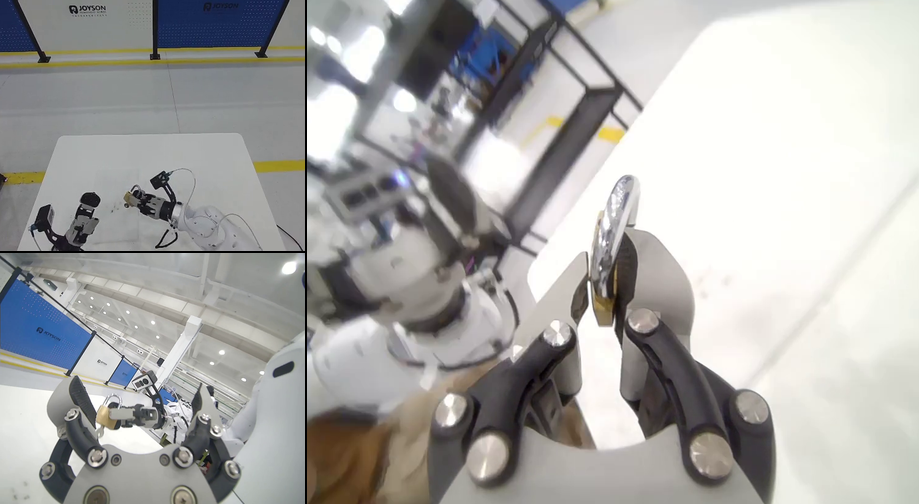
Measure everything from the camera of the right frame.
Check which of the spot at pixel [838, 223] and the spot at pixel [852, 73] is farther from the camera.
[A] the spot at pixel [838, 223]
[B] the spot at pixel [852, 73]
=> B
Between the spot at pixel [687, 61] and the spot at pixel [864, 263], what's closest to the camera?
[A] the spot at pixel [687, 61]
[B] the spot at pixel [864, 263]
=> B
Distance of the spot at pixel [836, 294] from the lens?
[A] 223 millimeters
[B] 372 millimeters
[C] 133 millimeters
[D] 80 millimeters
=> A
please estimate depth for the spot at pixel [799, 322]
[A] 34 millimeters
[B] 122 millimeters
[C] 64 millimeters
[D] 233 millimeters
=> D
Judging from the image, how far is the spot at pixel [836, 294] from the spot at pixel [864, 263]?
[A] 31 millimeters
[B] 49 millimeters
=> A
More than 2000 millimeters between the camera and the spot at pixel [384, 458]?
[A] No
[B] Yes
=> A
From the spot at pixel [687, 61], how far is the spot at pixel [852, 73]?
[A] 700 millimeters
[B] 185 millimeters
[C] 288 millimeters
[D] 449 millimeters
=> C
